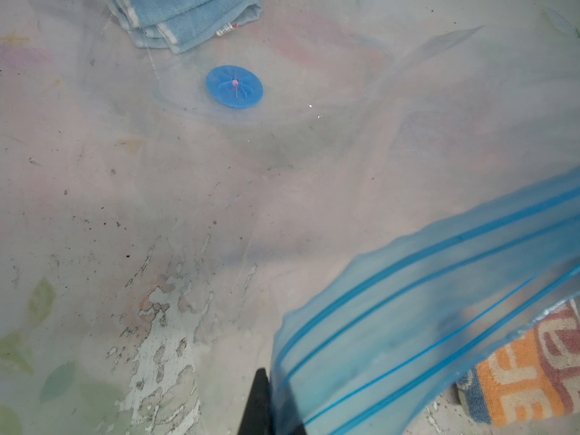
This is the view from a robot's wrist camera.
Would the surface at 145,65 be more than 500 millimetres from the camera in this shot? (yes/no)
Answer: No
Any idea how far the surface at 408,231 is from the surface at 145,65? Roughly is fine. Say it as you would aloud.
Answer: Two hundred eighty-eight millimetres
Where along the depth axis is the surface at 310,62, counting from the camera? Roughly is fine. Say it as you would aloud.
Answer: Two hundred seventy-four millimetres
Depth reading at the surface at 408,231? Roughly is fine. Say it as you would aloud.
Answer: Two hundred forty-nine millimetres
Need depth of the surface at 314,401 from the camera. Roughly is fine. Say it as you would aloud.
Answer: One hundred eighty millimetres
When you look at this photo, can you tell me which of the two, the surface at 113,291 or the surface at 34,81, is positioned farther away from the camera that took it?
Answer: The surface at 34,81
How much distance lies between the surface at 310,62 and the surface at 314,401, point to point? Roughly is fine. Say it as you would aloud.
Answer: Three hundred one millimetres
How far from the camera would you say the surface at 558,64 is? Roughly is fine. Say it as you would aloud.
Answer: Three hundred ninety-one millimetres
